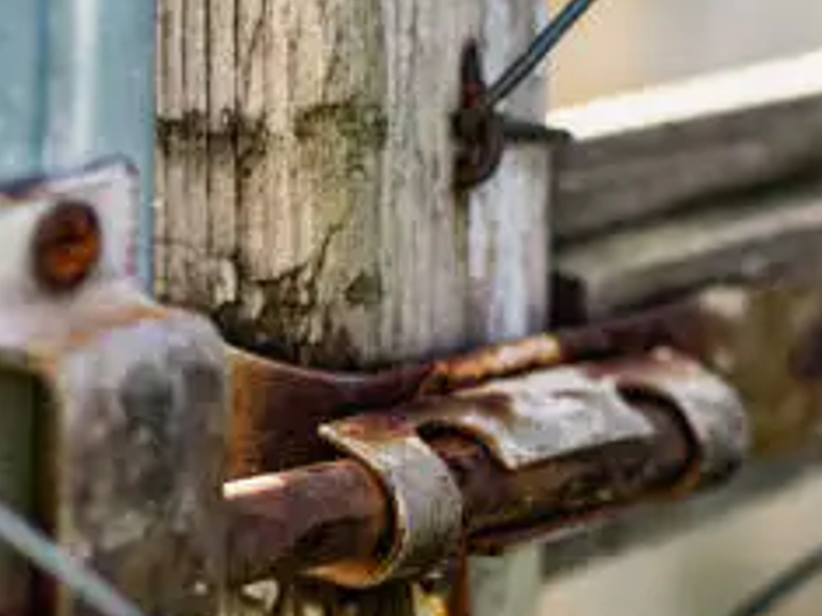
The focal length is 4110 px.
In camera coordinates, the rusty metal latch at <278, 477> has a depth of 526 millimetres.
